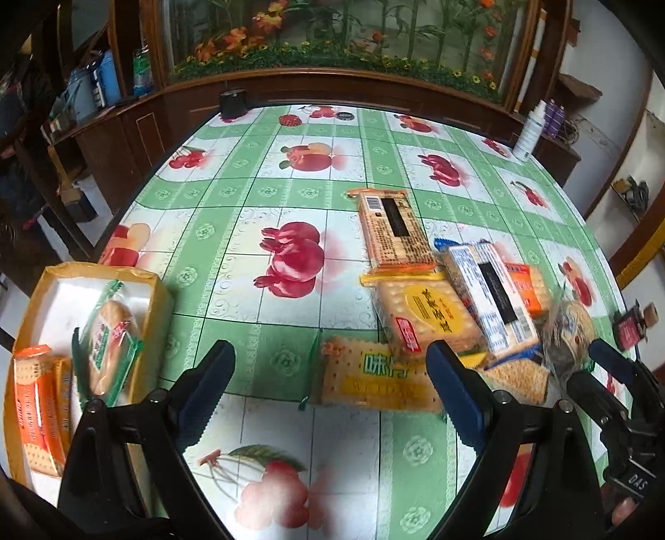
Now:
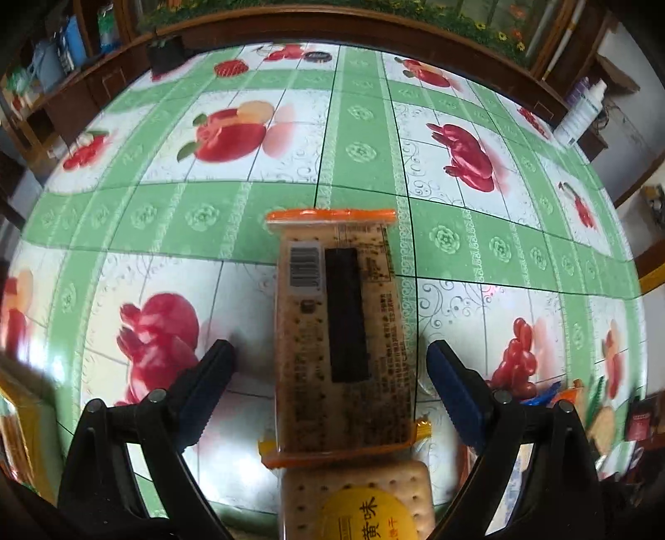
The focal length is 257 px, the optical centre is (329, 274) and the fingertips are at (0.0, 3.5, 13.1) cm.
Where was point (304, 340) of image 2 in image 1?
[379, 224]
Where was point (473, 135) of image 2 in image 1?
[446, 159]
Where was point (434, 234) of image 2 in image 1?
[427, 202]
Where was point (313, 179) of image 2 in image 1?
[364, 180]
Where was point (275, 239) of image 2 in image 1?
[352, 202]
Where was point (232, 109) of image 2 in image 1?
[304, 145]
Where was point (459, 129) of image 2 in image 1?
[437, 157]
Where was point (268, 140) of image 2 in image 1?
[334, 163]
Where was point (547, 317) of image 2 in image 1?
[504, 242]
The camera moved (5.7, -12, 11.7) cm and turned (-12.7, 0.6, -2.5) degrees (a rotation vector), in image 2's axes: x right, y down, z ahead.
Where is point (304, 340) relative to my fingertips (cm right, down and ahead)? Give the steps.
Match in image 1: (379, 224)
Lens distortion: small
Corrected for the turn = (379, 224) rotated by (12.7, -0.6, 2.5) degrees = (383, 164)
Shift in y = 164 - 340 = -176 px
Pixels from centre = 164 - 274 = -110 px
Depth = (focal length * move down - pixels from centre * move ahead) / shift = (257 * (-12) - (-110) * 11.7) / (-176) = (-3084 - (-1287)) / (-176) = -1797 / (-176) = 10.2 cm
Right of the camera = (x - centre x) * depth / focal length = (304 - 329) * 10.2 / 257 = -1.0 cm
Down from the camera = (y - centre y) * depth / focal length = (340 - 274) * 10.2 / 257 = 2.6 cm
Offset = (right, down, depth) - fingertips = (-1.0, 2.6, 10.2) - (0.0, 3.5, 13.1) = (-1.0, -0.9, -2.9) cm
Would the fingertips close on that exact spot? maybe
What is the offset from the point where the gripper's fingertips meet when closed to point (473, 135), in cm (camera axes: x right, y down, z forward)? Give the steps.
Match in image 1: (446, 159)
Lens distortion: large, but it mostly cancels out here
Corrected for the turn = (446, 159) rotated by (12.7, -0.6, 2.5) degrees = (465, 89)
Shift in y = 89 - 135 = -46 px
Pixels from centre = 89 - 274 = -185 px
Depth = (focal length * move down - pixels from centre * move ahead) / shift = (257 * (-12) - (-185) * 11.7) / (-46) = (-3084 - (-2164.5)) / (-46) = -919.5 / (-46) = 20.0 cm
Right of the camera ~ 14.4 cm
Down from the camera ~ -14.0 cm
Offset = (right, down, depth) - fingertips = (14.4, -14.0, 20.0) - (0.0, 3.5, 13.1) = (14.4, -17.5, 6.9) cm
Would the fingertips close on that exact spot? no
